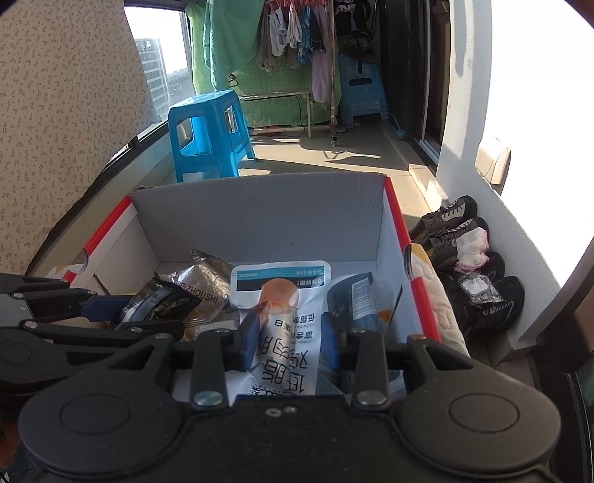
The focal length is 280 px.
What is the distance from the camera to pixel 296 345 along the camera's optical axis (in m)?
0.141

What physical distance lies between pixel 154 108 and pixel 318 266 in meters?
1.359

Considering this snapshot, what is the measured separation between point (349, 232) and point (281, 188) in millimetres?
84

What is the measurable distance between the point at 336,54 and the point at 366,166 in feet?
2.558

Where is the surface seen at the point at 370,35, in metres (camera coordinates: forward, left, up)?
(1.413, -0.545, 1.506)

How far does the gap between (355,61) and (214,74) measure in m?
0.910

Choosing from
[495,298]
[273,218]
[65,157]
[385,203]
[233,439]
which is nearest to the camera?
[233,439]

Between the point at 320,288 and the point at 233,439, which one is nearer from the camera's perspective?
the point at 233,439

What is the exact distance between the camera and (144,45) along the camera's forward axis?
1.189 metres

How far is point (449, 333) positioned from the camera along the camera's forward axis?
0.226 metres

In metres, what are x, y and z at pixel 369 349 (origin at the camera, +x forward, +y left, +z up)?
(0.079, -0.024, -0.029)

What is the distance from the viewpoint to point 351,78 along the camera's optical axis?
5.150ft

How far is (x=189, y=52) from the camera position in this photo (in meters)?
1.720

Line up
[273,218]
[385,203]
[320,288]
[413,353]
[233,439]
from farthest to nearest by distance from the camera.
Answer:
[273,218] > [385,203] > [320,288] > [413,353] > [233,439]

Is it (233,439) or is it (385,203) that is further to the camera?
(385,203)

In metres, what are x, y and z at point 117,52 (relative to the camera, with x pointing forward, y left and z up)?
(0.765, 0.743, 0.864)

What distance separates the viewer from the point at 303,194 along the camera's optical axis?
0.840 ft

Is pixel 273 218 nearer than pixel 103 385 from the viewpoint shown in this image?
No

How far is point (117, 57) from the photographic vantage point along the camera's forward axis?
774 mm

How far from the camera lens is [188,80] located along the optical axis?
187.2 cm

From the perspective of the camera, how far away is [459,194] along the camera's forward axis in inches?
31.24

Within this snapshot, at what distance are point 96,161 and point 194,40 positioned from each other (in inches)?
52.18

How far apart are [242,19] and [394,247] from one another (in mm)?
1657
